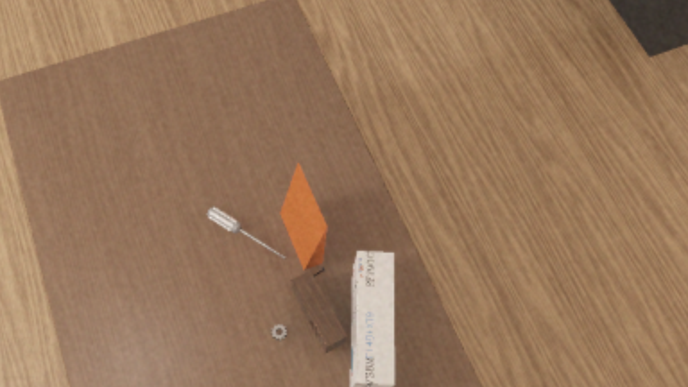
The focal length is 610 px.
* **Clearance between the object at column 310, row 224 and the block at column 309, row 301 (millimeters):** 18 millimeters
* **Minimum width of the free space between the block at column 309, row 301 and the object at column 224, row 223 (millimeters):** 44 millimeters
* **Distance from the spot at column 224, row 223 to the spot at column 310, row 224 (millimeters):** 157 millimeters
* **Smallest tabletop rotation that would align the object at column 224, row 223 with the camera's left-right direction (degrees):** 32 degrees
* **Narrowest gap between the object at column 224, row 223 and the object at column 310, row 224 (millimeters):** 20 millimeters
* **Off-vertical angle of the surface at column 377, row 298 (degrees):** 90 degrees
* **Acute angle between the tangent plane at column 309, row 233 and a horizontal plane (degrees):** 79 degrees
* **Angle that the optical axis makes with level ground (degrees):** 65 degrees
